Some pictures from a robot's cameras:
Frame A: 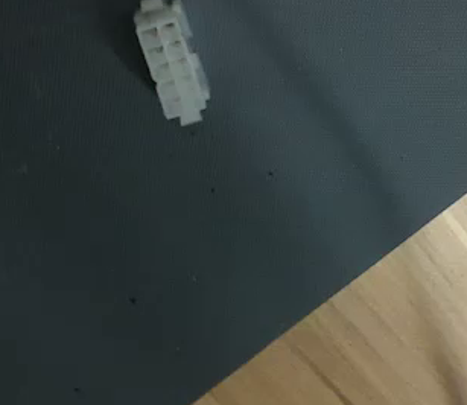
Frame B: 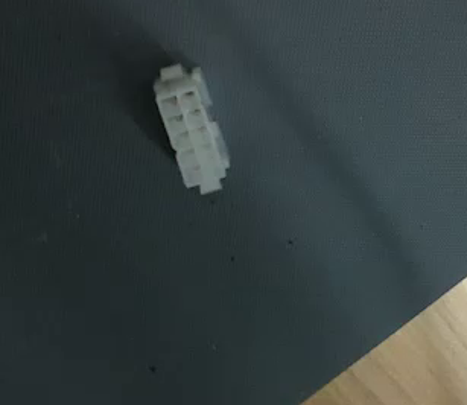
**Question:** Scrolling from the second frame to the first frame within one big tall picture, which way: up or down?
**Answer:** down

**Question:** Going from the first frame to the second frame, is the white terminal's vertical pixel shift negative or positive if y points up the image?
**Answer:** negative

